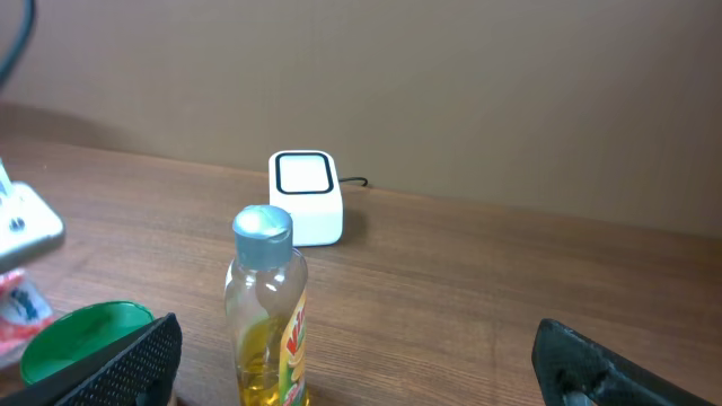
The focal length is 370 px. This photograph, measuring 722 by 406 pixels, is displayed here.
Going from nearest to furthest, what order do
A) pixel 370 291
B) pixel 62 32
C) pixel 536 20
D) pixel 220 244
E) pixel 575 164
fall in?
pixel 370 291 → pixel 220 244 → pixel 536 20 → pixel 575 164 → pixel 62 32

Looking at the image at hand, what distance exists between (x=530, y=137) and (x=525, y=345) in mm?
338

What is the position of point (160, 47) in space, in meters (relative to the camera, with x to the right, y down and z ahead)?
(-0.338, -0.265, 0.624)

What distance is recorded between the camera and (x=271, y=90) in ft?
2.01

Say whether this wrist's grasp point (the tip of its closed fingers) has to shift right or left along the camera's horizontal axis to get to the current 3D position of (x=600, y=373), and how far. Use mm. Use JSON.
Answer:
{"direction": "right", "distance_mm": 47}

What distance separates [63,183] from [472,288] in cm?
63.6

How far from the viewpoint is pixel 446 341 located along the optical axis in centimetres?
33.8

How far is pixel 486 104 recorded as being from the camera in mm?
550

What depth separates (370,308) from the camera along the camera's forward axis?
1.214ft

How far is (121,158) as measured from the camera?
69.0cm

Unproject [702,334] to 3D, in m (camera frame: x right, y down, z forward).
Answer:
(0.350, 0.134, 0.368)

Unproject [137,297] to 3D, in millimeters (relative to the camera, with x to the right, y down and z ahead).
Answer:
(-219, 95, 361)

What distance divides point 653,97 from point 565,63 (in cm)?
12.9

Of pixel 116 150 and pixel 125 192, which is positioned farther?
pixel 116 150

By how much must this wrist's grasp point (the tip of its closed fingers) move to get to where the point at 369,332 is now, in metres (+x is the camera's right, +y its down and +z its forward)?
(0.011, 0.087, 0.247)

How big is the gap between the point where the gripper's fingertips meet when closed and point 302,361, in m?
0.16

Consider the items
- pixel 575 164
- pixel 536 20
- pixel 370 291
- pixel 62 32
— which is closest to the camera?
pixel 370 291

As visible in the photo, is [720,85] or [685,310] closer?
[685,310]

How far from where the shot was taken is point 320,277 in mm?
410

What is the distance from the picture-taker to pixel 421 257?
1.502 ft

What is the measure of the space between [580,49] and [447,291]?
0.38 m

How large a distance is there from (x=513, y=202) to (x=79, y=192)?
68.9 centimetres

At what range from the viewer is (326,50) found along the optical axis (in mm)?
566

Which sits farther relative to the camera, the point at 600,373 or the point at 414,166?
the point at 414,166

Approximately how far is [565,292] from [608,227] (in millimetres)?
225

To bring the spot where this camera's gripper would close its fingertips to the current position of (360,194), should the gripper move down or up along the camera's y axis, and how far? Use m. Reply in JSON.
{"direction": "up", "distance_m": 0.048}

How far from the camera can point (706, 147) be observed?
51.2 centimetres
